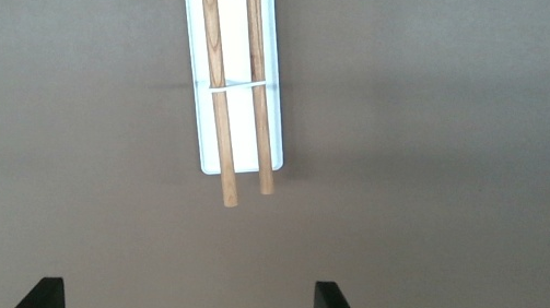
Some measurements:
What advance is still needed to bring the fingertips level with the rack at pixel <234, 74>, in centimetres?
37.9 centimetres

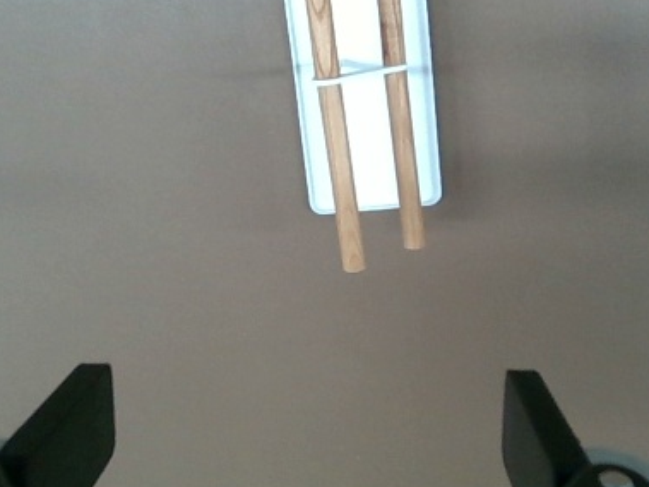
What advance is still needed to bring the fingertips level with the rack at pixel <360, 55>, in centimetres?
35.8 centimetres

